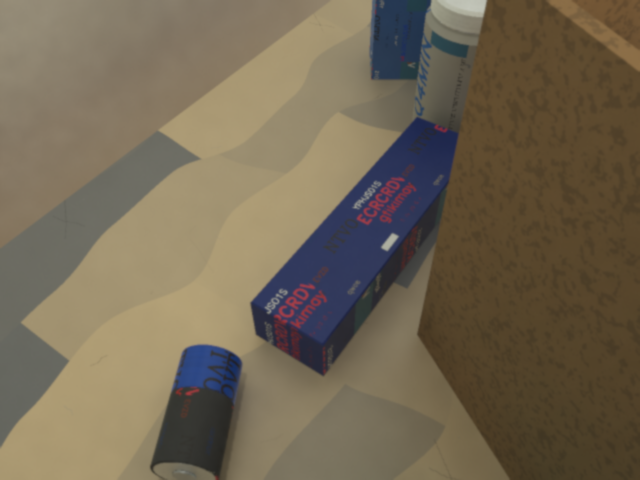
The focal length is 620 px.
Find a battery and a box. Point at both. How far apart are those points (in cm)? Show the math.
Battery: pixel (198, 415), depth ~ 29.6 cm
Box: pixel (357, 250), depth ~ 35.6 cm
Gap in the image plane ~ 11.1 cm
Depth gap = 35.6 - 29.6 = 6.0 cm
Distance = sqrt(gap in the image plane**2 + depth gap**2) = sqrt(11.1**2 + 6.0**2) = 12.6 cm
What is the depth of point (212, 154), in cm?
45.9
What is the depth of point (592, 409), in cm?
22.1
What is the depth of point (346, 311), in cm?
32.9
